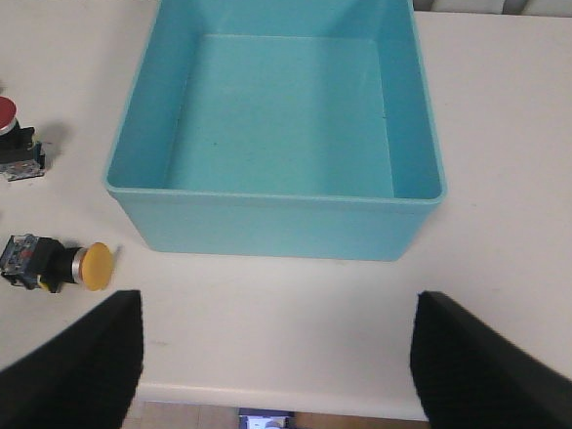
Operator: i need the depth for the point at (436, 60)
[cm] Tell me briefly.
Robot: The point at (436, 60) is at a depth of 55.2 centimetres.
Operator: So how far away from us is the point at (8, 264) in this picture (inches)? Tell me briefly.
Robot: The distance between the lens and the point at (8, 264) is 14.6 inches.
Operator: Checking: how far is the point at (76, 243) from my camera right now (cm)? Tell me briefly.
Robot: The camera sees the point at (76, 243) at a depth of 41.5 centimetres.
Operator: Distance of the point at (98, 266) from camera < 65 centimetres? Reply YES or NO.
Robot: YES
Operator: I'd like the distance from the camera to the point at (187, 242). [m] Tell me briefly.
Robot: In this image, the depth of the point at (187, 242) is roughly 0.392 metres.
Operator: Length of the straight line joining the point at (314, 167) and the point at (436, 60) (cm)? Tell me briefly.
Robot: The 3D distance between the point at (314, 167) and the point at (436, 60) comes to 21.4 centimetres.
